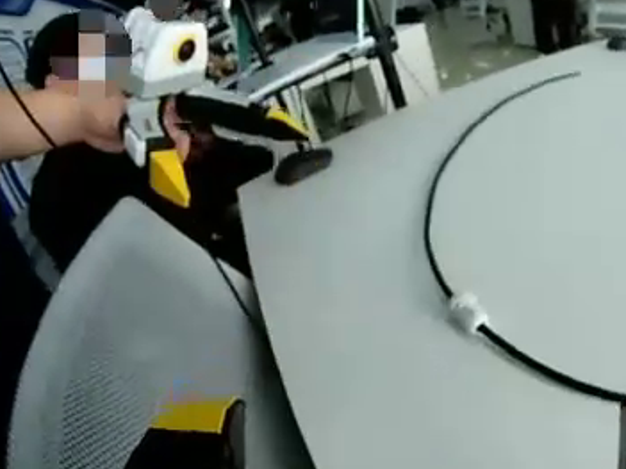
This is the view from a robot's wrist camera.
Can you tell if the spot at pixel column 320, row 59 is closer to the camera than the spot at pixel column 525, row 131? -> No.
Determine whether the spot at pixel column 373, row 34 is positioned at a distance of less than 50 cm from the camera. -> No.
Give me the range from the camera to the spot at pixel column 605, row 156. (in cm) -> Approximately 33.5 cm.
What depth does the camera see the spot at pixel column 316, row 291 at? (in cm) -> Approximately 36.1 cm.
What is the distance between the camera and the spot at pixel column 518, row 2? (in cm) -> Approximately 294.7 cm.
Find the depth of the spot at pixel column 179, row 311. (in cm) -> Approximately 33.1 cm.
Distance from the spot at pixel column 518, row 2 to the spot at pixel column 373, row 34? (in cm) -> Approximately 354.4 cm.
